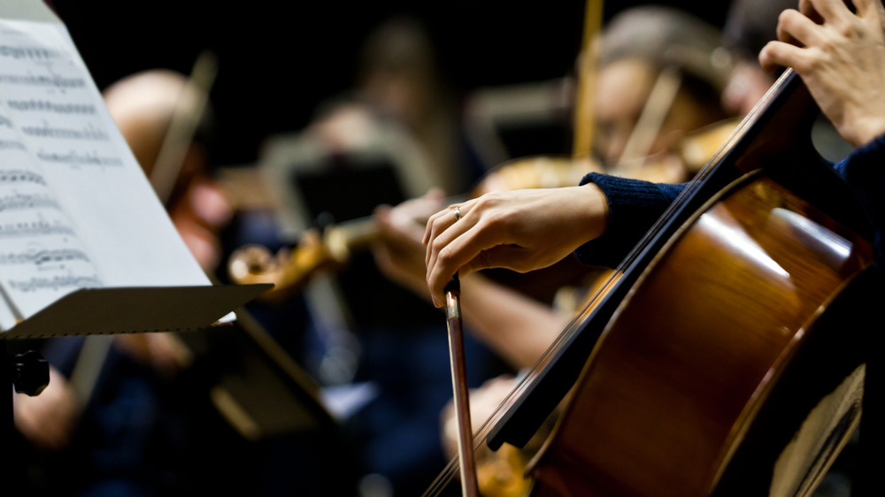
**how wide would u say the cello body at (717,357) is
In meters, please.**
0.380 m

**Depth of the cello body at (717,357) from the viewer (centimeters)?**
About 112.5 cm.

